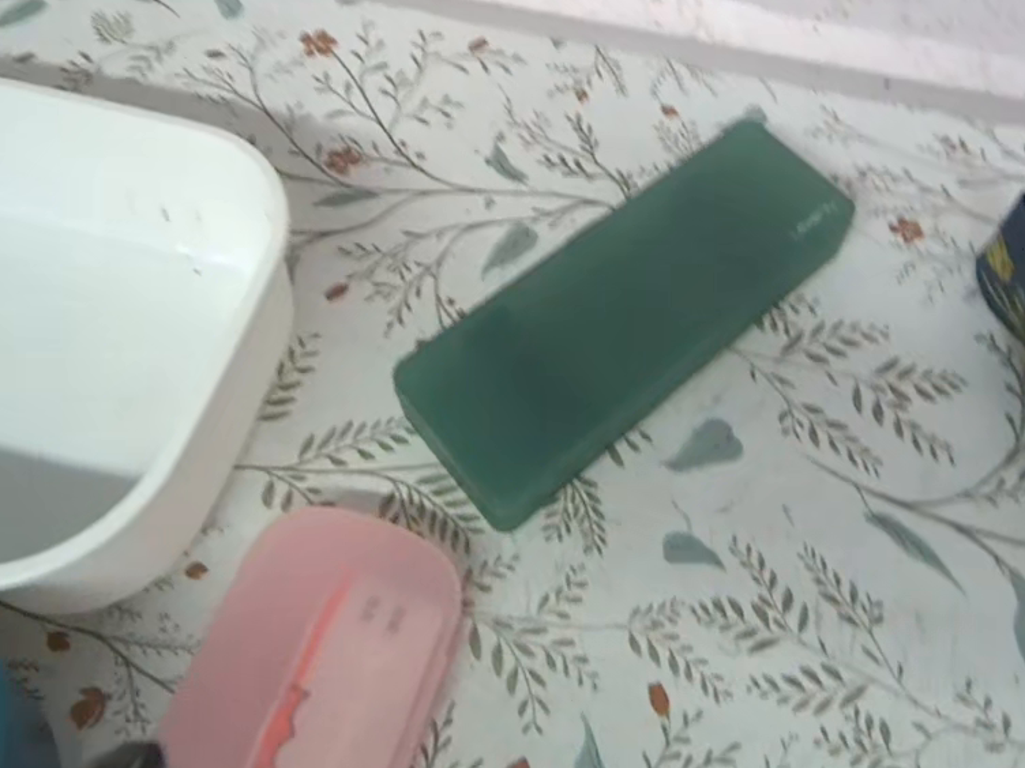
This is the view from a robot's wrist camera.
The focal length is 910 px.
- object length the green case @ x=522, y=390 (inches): 7.7
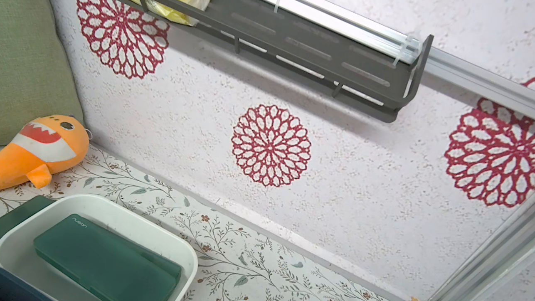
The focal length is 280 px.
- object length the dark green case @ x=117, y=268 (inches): 8.0
